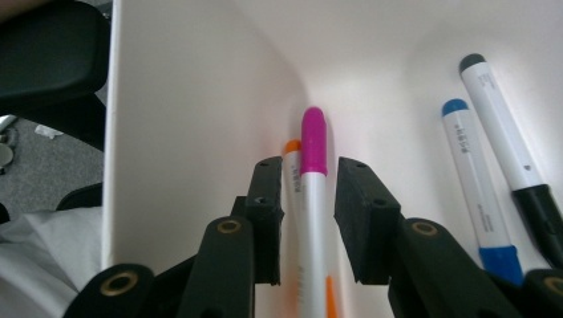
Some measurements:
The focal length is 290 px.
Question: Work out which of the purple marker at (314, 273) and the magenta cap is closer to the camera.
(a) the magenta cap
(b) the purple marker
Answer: b

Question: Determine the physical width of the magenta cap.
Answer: 1.5 cm.

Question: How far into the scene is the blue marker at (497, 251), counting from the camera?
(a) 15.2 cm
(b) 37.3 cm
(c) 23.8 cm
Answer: a

